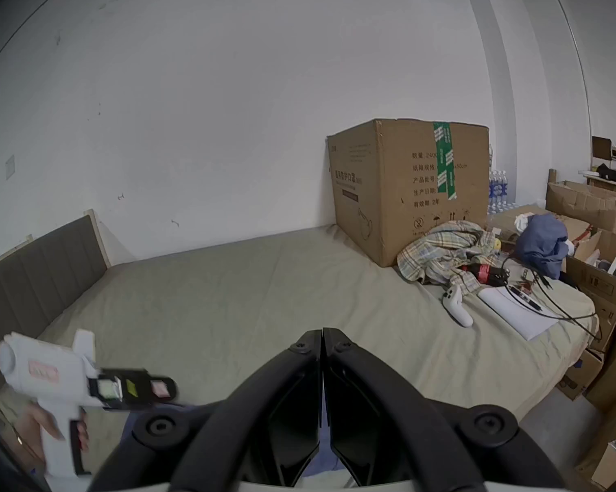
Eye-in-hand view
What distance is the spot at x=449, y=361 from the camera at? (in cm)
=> 36.7
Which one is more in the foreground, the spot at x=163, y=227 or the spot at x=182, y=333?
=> spot at x=182, y=333
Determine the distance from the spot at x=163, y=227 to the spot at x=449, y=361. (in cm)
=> 141.3
